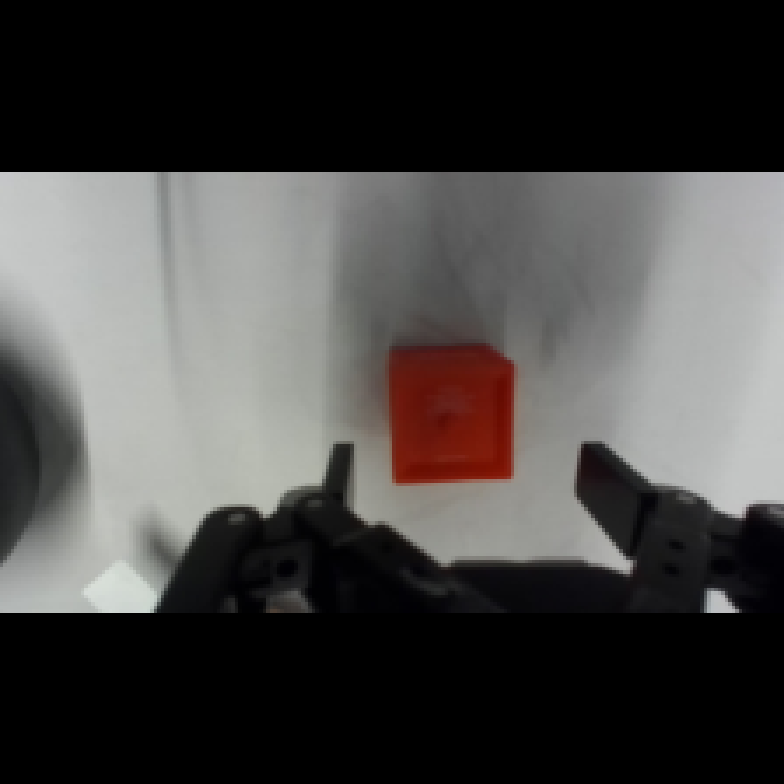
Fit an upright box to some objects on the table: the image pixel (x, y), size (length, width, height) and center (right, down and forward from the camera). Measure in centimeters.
red plastic cube: [449, 407], [5.6, 5.3, 5.2], [2.7, 0.8, 20.9] cm

